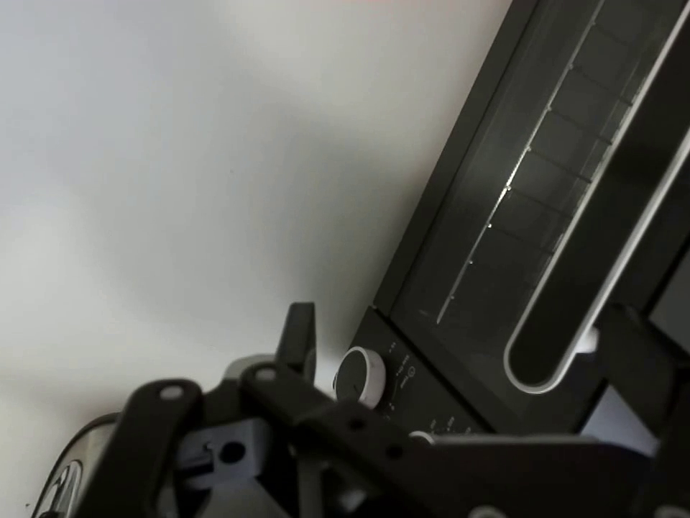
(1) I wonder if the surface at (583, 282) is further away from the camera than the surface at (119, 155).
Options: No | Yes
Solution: No
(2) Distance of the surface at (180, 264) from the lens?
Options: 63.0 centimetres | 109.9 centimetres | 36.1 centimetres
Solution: 36.1 centimetres
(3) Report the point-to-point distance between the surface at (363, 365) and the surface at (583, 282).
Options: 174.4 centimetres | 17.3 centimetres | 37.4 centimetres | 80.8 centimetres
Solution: 17.3 centimetres
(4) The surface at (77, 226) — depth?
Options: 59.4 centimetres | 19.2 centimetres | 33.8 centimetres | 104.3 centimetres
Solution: 33.8 centimetres
